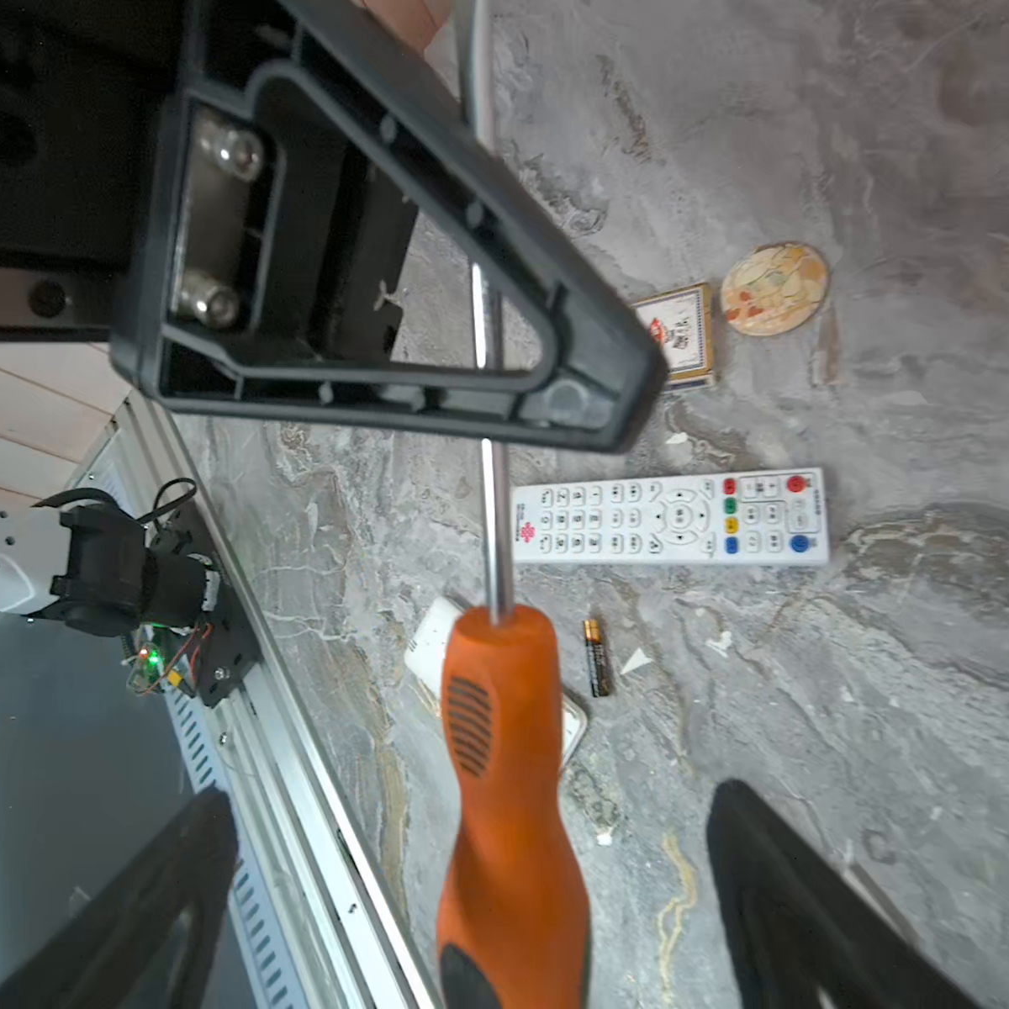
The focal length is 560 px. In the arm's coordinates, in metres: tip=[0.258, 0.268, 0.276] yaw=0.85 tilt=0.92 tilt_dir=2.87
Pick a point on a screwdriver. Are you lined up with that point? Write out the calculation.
Screwdriver: at (511, 919)
Where the gripper would land, going straight down: (472, 813)
Offset right in the picture ≈ 0.002 m
Offset up in the picture ≈ -0.016 m
Picture right, in the arm's axes = (cos(yaw), sin(yaw)) = (cos(0.85), sin(0.85)) = (0.660, 0.751)
Picture up, in the arm's axes = (-sin(yaw), cos(yaw)) = (-0.751, 0.660)
Move = offset right × picture right + offset up × picture up = 0.002 × (0.660, 0.751) + (-0.016) × (-0.751, 0.660) = (0.013, -0.009) m
Goal = tip + move = (0.258, 0.268) + (0.013, -0.009) = (0.271, 0.259) m
Length of the move = √(0.013² + (-0.009)²) = 0.016 m
Lined up (within 0.02 m)? 0.016 < 0.02, so yes
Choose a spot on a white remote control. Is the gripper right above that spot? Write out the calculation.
White remote control: at (730, 516)
Where the gripper would land, going straight down: (472, 813)
Offset right in the picture ≈ 0.036 m
Offset up in the picture ≈ 0.109 m
Picture right, in the arm's axes = (cos(yaw), sin(yaw)) = (cos(0.85), sin(0.85)) = (0.660, 0.751)
Picture up, in the arm's axes = (-sin(yaw), cos(yaw)) = (-0.751, 0.660)
Move = offset right × picture right + offset up × picture up = 0.036 × (0.660, 0.751) + 0.109 × (-0.751, 0.660) = (-0.058, 0.099) m
Goal = tip + move = (0.258, 0.268) + (-0.058, 0.099) = (0.200, 0.367) m
Length of the move = √((-0.058)² + 0.099²) = 0.115 m
Lined up (within 0.02 m)? 0.115 ≥ 0.02, so no
